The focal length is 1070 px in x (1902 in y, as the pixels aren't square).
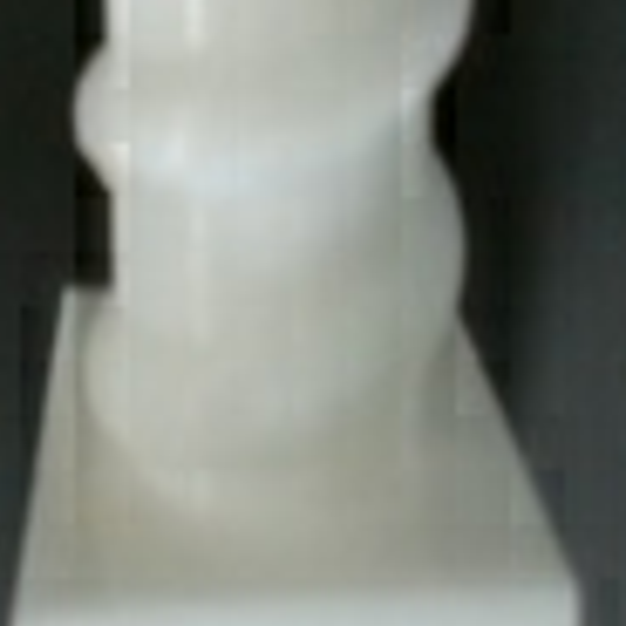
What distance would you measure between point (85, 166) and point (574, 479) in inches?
1.89

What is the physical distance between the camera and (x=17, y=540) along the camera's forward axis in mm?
98

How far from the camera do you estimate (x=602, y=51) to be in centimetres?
9.8

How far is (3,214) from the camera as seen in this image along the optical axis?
0.305ft

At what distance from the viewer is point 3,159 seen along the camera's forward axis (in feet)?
0.30

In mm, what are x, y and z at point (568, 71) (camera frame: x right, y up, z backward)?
(22, 12, -97)

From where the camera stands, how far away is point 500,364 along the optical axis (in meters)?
0.10

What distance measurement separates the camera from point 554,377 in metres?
0.10

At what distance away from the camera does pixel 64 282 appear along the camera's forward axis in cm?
9.5

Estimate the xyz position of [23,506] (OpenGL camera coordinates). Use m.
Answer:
(-0.027, -0.010, -0.097)

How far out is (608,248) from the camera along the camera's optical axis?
0.329 feet

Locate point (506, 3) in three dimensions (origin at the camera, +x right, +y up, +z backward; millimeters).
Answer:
(17, 15, -96)

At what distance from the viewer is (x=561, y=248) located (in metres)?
0.10
